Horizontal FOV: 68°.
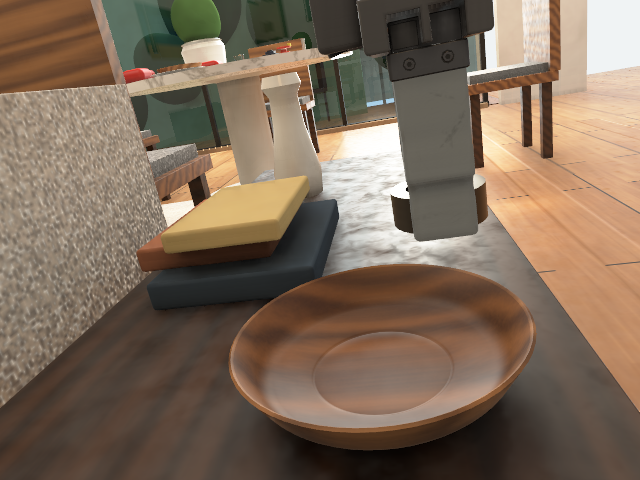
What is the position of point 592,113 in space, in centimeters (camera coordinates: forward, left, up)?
(360.0, -208.7, 96.9)

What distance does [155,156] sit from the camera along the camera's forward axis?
1423 millimetres

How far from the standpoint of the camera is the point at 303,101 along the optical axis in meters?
3.73

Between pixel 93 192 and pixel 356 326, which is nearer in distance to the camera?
pixel 356 326

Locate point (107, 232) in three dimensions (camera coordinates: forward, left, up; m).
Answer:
(0.699, 0.316, 0.011)

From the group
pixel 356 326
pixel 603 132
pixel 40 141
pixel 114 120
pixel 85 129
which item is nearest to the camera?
pixel 356 326

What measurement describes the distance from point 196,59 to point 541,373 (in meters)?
3.22

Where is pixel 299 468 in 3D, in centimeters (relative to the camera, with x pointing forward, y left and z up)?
(29.3, 1.3, -14.2)

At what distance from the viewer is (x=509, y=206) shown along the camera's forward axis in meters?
1.93

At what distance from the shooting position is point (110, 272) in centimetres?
69.5

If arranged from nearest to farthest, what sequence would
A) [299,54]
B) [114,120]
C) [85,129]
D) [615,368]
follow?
1. [85,129]
2. [114,120]
3. [615,368]
4. [299,54]

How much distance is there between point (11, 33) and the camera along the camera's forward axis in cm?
111.3

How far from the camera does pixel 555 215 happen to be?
5.720ft

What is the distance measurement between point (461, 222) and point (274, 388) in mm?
205

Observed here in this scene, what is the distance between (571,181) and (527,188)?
0.19m

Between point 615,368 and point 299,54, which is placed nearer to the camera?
point 615,368

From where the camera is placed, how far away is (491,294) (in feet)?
1.24

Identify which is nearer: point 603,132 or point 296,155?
point 296,155

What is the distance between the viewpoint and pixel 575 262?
1.37m

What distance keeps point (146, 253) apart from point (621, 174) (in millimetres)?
2160

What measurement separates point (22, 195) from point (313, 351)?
404mm

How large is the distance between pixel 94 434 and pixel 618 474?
350mm

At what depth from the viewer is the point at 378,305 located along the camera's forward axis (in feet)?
1.44
